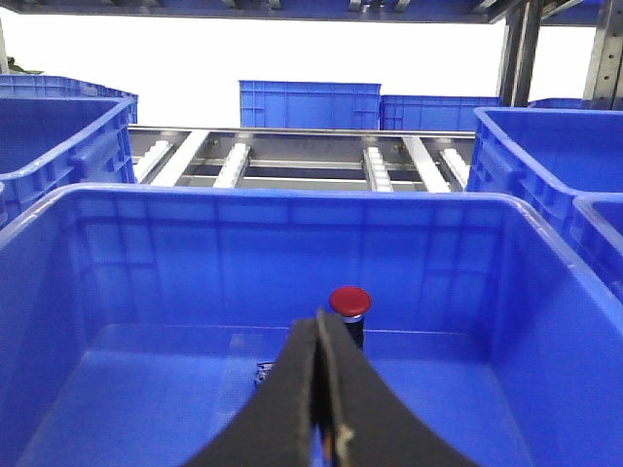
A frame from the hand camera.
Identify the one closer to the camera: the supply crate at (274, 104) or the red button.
The red button
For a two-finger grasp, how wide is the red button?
About 3.7 cm
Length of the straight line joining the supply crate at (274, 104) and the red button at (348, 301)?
About 108.8 cm
